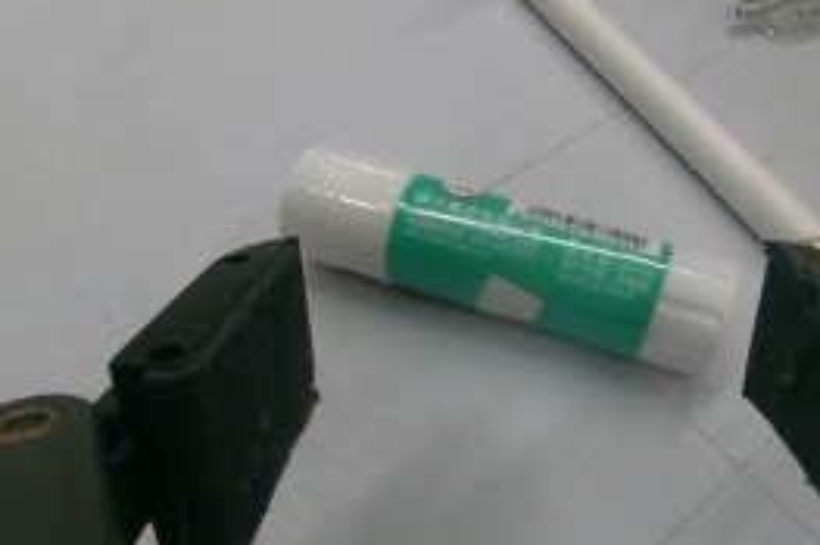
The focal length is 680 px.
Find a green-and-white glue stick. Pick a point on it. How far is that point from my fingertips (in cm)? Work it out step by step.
Where the fingertips would meet: at (516, 319), depth ≈ 10.8 cm
Green-and-white glue stick: at (512, 256), depth ≈ 13.7 cm
Forward = object depth − fingertip depth = 13.7 − 10.8 = 2.9 cm
Right of the fingertips ≈ 0.1 cm
Down from the fingertips ≈ -1.4 cm
Total distance = √(forward² + right² + down²) = √(2.9² + 0.1² + (-1.4)²) = 3.2 cm
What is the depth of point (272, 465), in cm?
9.3
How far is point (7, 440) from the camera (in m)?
0.070
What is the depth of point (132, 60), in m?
0.202
